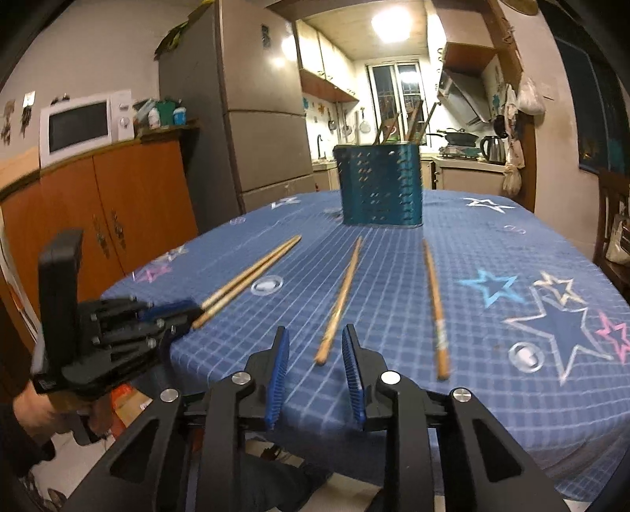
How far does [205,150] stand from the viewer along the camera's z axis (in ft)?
2.96

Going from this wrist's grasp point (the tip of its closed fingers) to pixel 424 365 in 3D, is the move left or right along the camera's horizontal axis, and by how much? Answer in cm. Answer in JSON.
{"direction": "right", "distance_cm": 6.9}

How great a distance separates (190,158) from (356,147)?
96.9 cm

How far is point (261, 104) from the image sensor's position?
0.88 m

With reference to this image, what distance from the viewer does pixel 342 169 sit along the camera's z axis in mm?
388

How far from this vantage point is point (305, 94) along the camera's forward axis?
2.24 meters

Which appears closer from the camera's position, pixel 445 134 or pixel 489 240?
pixel 489 240

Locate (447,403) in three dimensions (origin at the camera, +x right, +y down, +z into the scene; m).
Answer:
(0.047, 0.048, 0.066)

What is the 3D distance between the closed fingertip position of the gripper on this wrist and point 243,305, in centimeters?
12.5

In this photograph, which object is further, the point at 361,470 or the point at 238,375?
the point at 361,470

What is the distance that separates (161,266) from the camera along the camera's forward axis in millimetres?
381

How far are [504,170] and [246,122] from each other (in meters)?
1.40

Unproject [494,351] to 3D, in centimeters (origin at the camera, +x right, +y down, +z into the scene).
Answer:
(12.3, 5.7, 12.5)

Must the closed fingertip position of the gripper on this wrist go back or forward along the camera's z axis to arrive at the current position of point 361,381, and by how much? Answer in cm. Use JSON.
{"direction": "back", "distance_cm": 4.8}

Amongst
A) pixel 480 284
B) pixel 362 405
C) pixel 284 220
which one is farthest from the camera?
pixel 284 220

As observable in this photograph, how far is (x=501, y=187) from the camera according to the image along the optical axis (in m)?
1.15

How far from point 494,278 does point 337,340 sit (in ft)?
0.58

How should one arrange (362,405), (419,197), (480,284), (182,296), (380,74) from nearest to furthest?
(362,405) → (480,284) → (182,296) → (419,197) → (380,74)

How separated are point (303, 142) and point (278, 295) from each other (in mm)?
1181

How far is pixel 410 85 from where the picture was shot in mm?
2486

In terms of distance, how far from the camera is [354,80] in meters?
2.56

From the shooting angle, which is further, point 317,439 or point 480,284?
point 480,284

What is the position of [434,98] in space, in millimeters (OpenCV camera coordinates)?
(1664, -2338, 2414)

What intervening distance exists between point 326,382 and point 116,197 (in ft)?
3.06

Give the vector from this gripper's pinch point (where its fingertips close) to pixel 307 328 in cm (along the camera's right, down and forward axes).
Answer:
(-0.6, 1.1, 5.8)

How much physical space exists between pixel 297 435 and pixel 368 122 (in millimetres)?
3637

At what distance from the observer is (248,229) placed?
1.668ft
